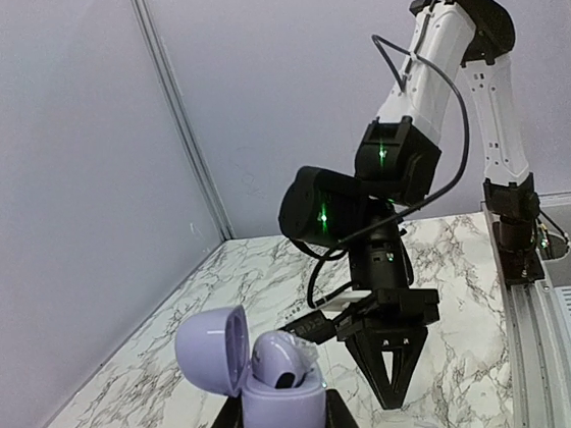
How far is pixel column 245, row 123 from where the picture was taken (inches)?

I'd say 34.5 inches.

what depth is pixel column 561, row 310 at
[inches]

Around 14.4 inches.

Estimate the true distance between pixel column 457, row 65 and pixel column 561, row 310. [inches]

approx 14.2 inches

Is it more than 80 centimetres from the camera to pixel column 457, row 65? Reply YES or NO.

NO

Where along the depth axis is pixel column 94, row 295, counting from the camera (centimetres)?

Maybe 64.1 centimetres.

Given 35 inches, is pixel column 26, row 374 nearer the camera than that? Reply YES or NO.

YES

